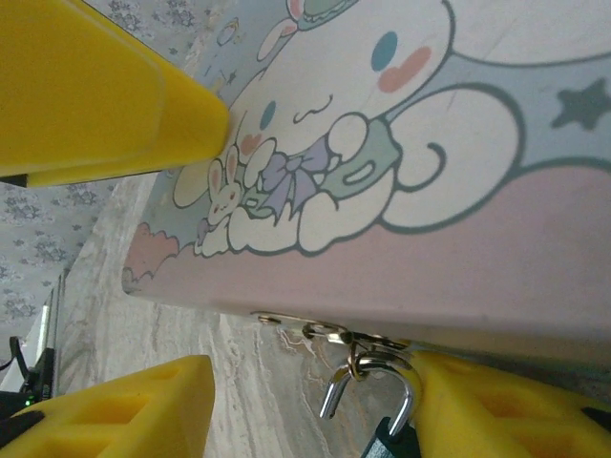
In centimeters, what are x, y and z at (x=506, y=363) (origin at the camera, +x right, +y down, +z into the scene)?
(5.1, 3.5, 9.6)

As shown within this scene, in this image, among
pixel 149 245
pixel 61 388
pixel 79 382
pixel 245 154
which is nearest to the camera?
pixel 245 154

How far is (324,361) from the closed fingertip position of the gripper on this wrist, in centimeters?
5.3

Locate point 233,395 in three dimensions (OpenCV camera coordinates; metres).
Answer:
(-0.035, 0.080, 0.177)

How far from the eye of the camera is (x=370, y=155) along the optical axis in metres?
0.06

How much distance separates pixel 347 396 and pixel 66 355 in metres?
0.42

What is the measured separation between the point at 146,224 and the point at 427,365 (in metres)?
0.09

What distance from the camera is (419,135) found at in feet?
0.16

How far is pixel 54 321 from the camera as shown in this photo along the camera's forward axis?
1.771 feet

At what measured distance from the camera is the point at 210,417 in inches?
3.61

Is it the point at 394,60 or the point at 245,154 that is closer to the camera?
the point at 394,60

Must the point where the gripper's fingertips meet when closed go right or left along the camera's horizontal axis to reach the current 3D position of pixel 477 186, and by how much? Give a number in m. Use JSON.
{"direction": "right", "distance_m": 0.018}

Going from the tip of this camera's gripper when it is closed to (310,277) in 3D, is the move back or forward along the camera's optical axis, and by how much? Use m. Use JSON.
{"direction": "back", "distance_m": 0.036}

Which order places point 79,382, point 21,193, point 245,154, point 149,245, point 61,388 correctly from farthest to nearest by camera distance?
point 21,193 → point 61,388 → point 79,382 → point 149,245 → point 245,154

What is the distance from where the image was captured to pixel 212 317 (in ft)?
0.72

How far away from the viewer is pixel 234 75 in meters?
0.12

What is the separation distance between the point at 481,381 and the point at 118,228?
1.574 feet

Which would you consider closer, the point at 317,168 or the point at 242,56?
the point at 317,168

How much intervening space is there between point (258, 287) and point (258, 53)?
0.07m

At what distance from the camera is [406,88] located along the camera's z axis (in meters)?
0.06

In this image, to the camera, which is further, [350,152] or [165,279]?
[165,279]

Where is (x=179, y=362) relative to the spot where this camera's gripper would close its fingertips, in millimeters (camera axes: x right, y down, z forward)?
(-31, -5, -8)

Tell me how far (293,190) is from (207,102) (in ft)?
0.15

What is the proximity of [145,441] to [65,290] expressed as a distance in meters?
0.62

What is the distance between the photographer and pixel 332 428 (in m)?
0.13

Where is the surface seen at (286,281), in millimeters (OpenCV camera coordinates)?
(-3, 9, 61)

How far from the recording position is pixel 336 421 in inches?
5.11
